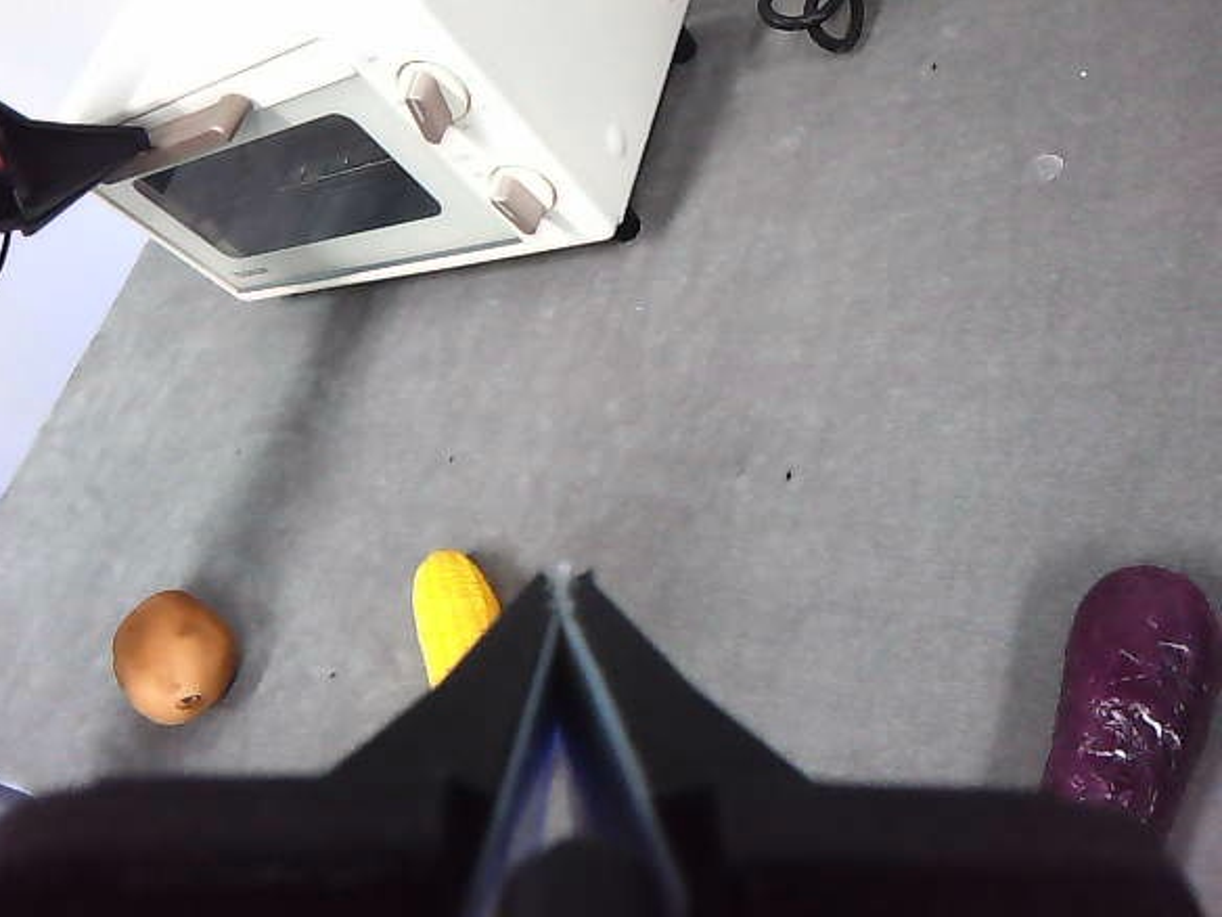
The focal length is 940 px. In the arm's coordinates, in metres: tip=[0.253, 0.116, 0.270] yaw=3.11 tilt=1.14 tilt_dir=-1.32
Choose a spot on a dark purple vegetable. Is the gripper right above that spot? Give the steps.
Dark purple vegetable: at (1145, 643)
Spot straight below the gripper: below the picture
Gap right in the picture ≈ 0.076 m
Gap up in the picture ≈ 0.062 m
Picture right, in the arm's axes = (cos(yaw), sin(yaw)) = (cos(3.11), sin(3.11)) = (-1.000, 0.032)
Picture up, in the arm's axes = (-sin(yaw), cos(yaw)) = (-0.032, -1.000)
Move = gap right × picture right + gap up × picture up = 0.076 × (-1.000, 0.032) + 0.062 × (-0.032, -1.000) = (-0.078, -0.060) m
Goal = tip + move = (0.253, 0.116) + (-0.078, -0.060) = (0.175, 0.056) m
Distance to move = √((-0.078)² + (-0.060)²) = 0.098 m
Lined up (within 0.02 m)? 0.098 ≥ 0.02, so no
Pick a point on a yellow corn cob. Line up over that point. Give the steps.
Yellow corn cob: at (457, 608)
Spot straight below the gripper: below the picture
Gap right in the picture ≈ -0.195 m
Gap up in the picture ≈ 0.149 m
Picture right, in the arm's axes = (cos(yaw), sin(yaw)) = (cos(3.11), sin(3.11)) = (-1.000, 0.032)
Picture up, in the arm's axes = (-sin(yaw), cos(yaw)) = (-0.032, -1.000)
Move = gap right × picture right + gap up × picture up = -0.195 × (-1.000, 0.032) + 0.149 × (-0.032, -1.000) = (0.190, -0.155) m
Goal = tip + move = (0.253, 0.116) + (0.190, -0.155) = (0.443, -0.039) m
Distance to move = √(0.190² + (-0.155)²) = 0.245 m
Already lined up (within 0.02 m)? 0.245 ≥ 0.02, so no
